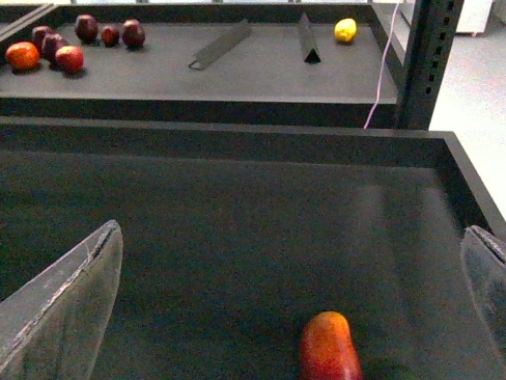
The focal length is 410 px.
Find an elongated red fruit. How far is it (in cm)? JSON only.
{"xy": [330, 358], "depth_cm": 44.3}
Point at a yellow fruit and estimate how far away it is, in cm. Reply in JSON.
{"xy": [345, 27], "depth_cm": 128.8}
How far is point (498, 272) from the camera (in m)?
0.085
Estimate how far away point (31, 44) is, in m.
1.193
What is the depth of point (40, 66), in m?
1.191
